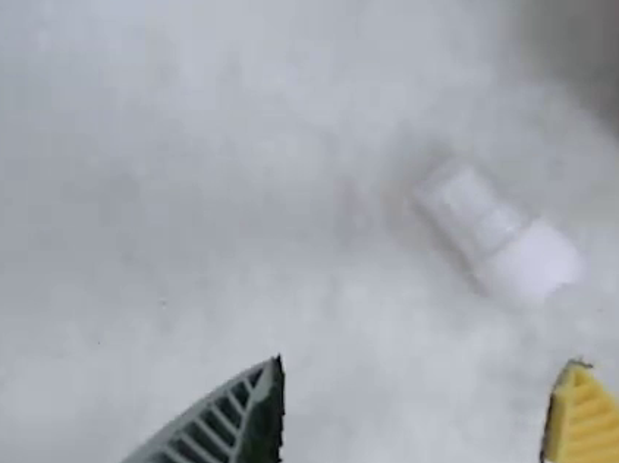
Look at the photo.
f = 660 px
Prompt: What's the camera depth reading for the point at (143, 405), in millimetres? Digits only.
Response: 180

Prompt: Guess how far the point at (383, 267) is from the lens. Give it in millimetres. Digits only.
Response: 177

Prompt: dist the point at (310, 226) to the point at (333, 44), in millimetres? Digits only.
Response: 48

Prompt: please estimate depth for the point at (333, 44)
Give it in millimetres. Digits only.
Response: 179

